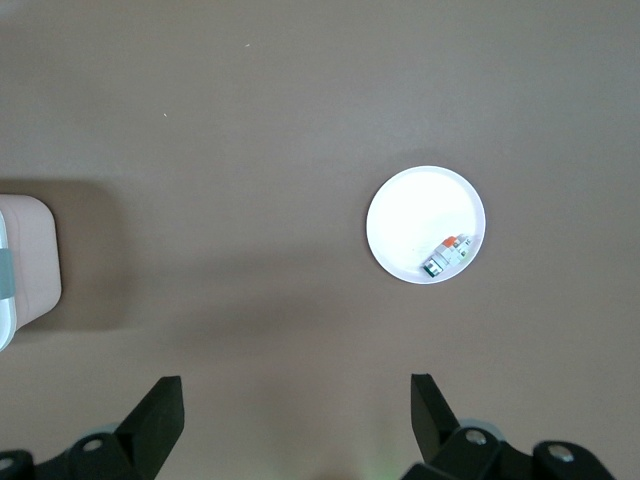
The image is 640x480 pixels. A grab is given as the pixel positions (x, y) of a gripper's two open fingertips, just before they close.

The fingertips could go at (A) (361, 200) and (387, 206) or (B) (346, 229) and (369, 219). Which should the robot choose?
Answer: A

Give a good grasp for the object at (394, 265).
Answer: [[397, 283], [407, 262]]

